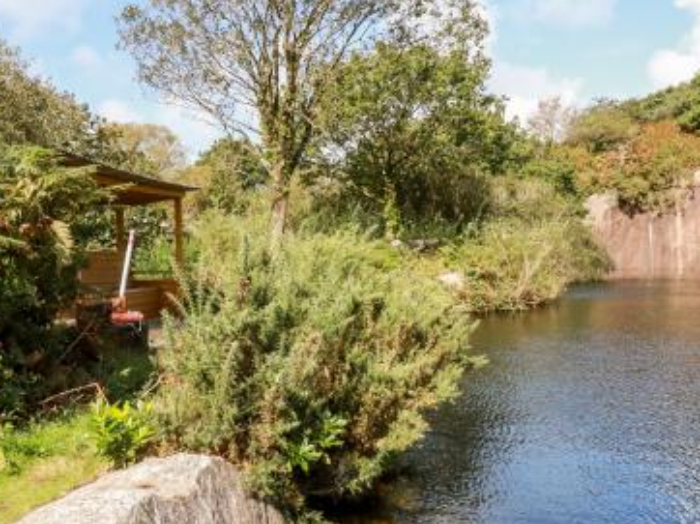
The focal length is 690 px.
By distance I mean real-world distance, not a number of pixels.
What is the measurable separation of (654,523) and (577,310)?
16818 mm

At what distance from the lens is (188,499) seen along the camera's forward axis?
175 inches

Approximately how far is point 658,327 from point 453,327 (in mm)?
13053

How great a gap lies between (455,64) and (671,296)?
39.4 ft

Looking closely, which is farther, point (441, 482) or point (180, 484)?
point (441, 482)

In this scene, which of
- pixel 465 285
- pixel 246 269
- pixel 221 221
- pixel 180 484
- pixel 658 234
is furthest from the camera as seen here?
pixel 658 234

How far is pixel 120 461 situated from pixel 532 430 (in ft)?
21.2

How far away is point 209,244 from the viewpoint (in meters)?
7.72

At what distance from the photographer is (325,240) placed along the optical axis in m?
7.95

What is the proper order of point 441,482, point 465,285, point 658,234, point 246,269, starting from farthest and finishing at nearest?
point 658,234, point 465,285, point 441,482, point 246,269

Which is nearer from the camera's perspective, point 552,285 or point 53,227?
point 53,227

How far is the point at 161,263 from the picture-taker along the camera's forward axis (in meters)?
20.1

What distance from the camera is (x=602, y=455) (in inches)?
358

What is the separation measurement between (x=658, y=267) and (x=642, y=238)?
74.2 inches

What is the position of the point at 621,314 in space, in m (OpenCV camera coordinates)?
(8.37, 1.65, 22.01)

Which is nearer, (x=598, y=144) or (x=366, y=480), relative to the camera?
(x=366, y=480)

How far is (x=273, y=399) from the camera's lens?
572 cm

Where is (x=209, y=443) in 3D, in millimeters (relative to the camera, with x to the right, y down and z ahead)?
(-1156, 1492, 5561)

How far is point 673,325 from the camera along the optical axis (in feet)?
63.4

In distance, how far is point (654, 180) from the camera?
1611 inches

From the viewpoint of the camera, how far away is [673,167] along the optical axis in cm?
4111

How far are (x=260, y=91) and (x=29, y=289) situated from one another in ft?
60.1

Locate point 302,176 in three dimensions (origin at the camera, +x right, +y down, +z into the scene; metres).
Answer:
(-2.06, -3.55, 29.30)
